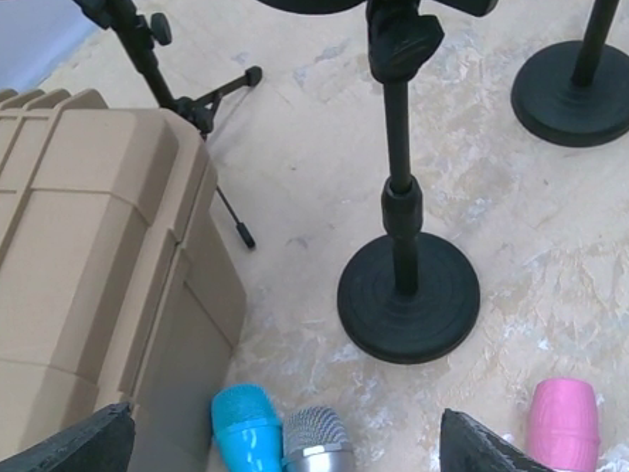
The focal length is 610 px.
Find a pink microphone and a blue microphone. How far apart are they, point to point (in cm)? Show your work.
Pink microphone: at (563, 423), depth: about 38.5 cm
Blue microphone: at (245, 421), depth: about 40.9 cm
Difference in the image plane: about 20.4 cm
Depth difference = 40.9 - 38.5 = 2.4 cm
Total distance = sqrt(difference in the image plane^2 + depth difference^2) = sqrt(20.4^2 + 2.4^2) = 20.5 cm
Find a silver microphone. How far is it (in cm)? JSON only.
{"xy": [320, 461], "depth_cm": 39.5}
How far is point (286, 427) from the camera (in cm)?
41.8
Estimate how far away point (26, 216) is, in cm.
29.2
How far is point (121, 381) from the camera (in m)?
0.278
